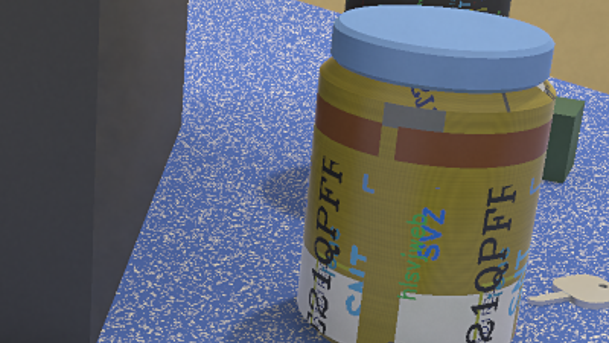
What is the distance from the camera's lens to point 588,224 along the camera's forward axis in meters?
0.598

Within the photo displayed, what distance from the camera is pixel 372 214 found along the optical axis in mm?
414

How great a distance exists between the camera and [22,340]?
412 millimetres

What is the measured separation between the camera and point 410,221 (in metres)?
0.410

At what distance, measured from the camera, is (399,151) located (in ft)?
1.324

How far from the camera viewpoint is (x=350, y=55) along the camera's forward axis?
1.352ft

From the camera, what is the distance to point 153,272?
49.3 centimetres

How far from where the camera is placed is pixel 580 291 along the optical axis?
0.510 meters
